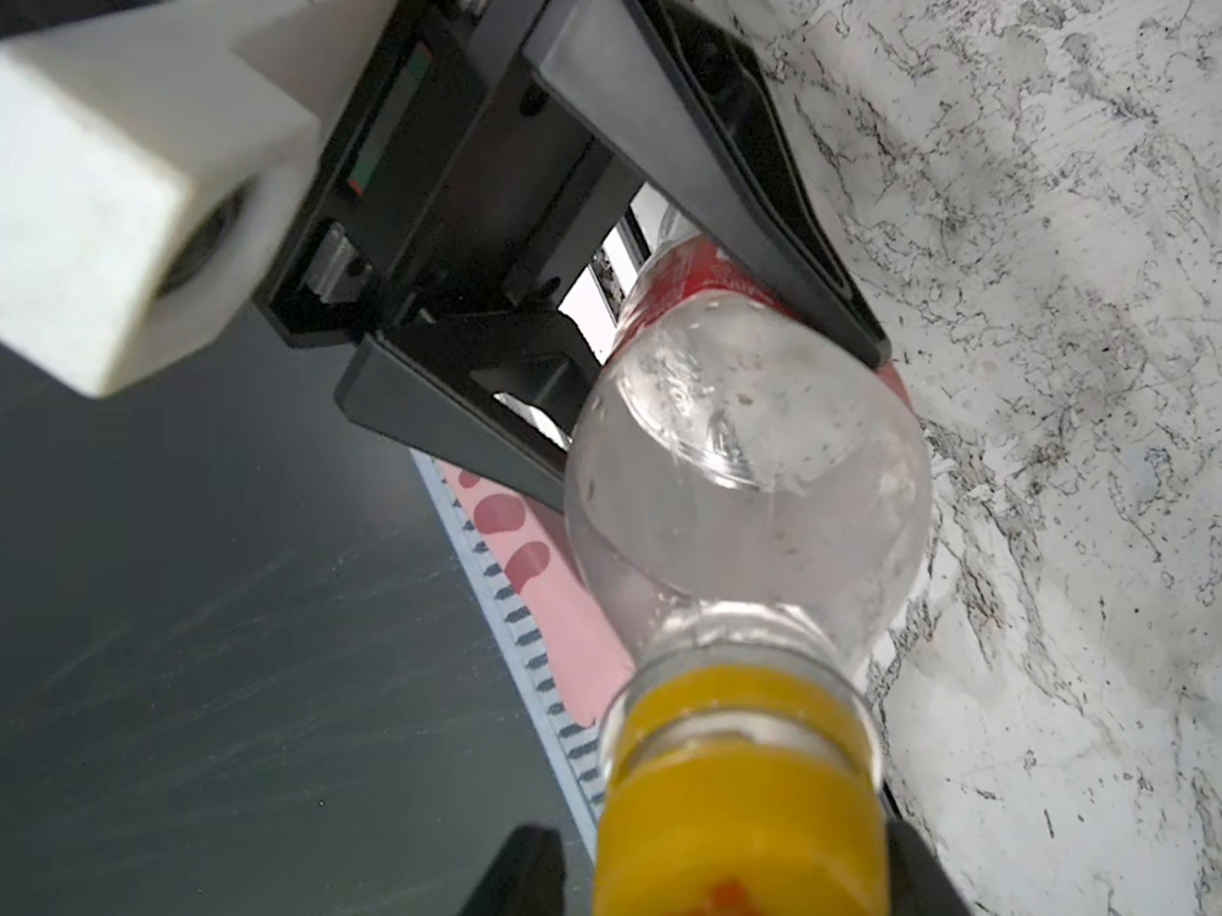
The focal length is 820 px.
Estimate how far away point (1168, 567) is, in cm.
32.8
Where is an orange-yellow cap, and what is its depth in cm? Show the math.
Location: (742, 881)
Edge pixels: (599, 833), (884, 833)
Apparent span = 884 − 599 = 285 px
Real span ≈ 2.8 cm
Depth = focal length × real span / apparent span = 820 × 2.8 / 285 = 8.1 cm
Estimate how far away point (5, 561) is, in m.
0.392
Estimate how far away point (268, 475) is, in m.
0.371
